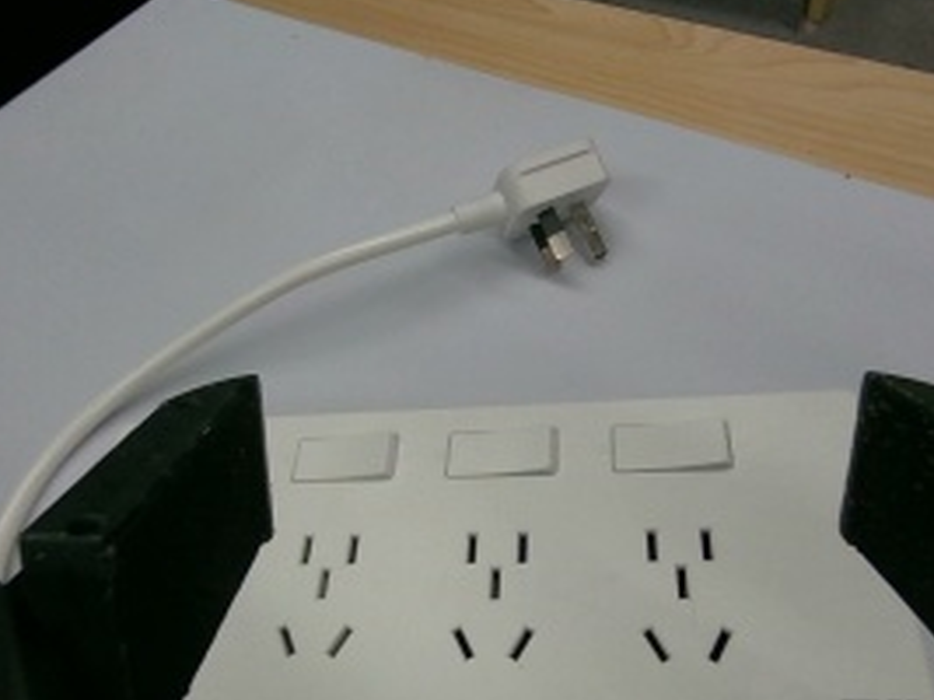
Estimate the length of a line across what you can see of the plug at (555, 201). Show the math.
Actual size: about 3.4 cm
Edges: (545, 156), (567, 255)
Size in the image = sqrt((567 - 545)^2 + (255 - 156)^2) = 101 px
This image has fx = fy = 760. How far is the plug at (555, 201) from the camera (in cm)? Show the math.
Depth = focal length * actual size / size in the image = 760 * 3.4 / 101 = 25.6 cm
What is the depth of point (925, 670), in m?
0.156
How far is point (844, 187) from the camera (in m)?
0.269
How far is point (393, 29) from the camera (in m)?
0.424
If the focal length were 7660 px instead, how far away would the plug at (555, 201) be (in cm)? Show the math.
Depth = focal length * actual size / size in the image = 7660 * 3.4 / 101 = 257.9 cm
